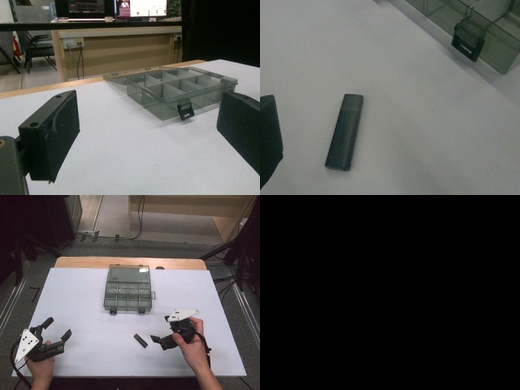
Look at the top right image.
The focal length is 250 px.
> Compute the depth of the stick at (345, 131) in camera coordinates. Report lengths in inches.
The stick at (345, 131) sits about 7.2 inches away.
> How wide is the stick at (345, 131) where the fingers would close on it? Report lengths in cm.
That'd be about 1.7 centimeters.
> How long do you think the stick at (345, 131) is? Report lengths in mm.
It comes to about 61 millimeters.
